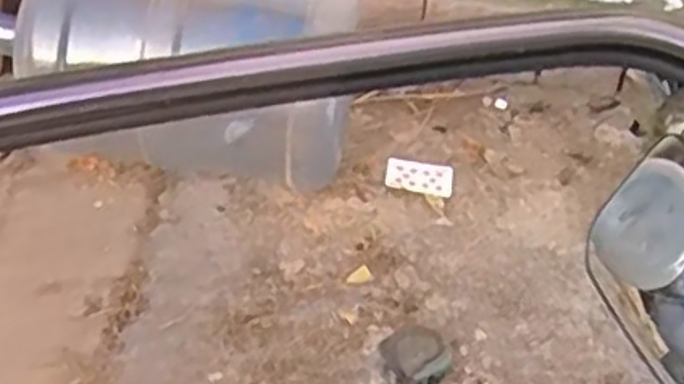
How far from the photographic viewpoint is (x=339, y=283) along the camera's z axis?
104.7 cm

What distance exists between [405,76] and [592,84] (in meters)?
0.51

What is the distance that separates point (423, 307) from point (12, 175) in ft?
1.80

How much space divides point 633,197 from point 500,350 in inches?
16.62

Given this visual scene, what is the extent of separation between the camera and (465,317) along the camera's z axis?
1031 millimetres

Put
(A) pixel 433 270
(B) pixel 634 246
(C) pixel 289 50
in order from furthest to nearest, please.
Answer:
(B) pixel 634 246
(A) pixel 433 270
(C) pixel 289 50

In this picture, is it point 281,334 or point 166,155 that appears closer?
point 281,334

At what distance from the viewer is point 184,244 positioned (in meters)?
1.08

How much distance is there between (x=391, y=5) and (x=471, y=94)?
17.6 cm

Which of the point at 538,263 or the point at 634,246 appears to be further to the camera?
the point at 634,246

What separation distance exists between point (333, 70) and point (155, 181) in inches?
12.87

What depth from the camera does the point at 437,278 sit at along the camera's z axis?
3.503 ft

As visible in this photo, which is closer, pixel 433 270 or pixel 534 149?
pixel 433 270

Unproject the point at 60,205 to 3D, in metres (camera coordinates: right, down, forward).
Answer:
(-0.348, 0.017, 1.127)

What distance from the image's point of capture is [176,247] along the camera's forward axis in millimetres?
1076

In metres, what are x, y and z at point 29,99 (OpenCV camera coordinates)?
(-0.300, -0.089, 0.875)

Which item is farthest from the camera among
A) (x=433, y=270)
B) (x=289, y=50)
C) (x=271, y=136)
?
(x=271, y=136)

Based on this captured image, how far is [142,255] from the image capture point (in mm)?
1059

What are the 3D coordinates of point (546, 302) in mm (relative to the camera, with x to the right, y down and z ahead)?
(236, 128, 1050)

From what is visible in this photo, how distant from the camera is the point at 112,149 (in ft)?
3.84

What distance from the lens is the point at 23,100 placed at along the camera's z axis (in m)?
0.87

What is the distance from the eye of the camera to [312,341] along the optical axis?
38.68 inches

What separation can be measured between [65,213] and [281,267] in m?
0.28
